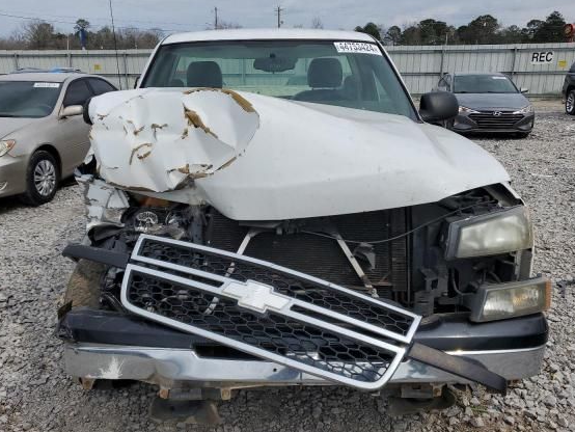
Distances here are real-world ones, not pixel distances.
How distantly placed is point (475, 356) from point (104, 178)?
5.88ft

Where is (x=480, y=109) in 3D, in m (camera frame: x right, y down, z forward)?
(4.22, -2.33, 11.48)

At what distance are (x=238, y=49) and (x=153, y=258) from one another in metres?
2.16

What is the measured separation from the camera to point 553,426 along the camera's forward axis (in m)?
2.53

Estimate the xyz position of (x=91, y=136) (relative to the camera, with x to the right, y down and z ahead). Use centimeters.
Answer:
(-95, -39, 249)

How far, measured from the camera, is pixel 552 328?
3.44 meters

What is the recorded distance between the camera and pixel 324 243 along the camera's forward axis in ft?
7.50

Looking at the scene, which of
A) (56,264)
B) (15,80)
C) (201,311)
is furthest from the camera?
(15,80)

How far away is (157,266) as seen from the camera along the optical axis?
2058 millimetres

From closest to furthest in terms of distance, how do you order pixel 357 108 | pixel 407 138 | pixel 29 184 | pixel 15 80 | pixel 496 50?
1. pixel 407 138
2. pixel 357 108
3. pixel 29 184
4. pixel 15 80
5. pixel 496 50

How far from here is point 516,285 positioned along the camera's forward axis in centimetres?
204

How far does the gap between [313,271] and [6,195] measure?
198 inches

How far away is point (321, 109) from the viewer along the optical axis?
8.85 feet

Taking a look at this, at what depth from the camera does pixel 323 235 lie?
2270mm

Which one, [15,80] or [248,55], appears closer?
[248,55]

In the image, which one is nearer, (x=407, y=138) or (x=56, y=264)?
(x=407, y=138)

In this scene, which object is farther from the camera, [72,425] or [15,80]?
[15,80]

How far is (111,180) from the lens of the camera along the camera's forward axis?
2387mm

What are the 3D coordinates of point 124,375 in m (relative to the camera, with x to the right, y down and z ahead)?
(-0.62, 0.61, 1.94)

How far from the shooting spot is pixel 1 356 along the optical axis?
3073 mm

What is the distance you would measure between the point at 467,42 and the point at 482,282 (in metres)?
46.5

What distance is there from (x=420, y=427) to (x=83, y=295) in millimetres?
1707

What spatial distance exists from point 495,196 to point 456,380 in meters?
0.86
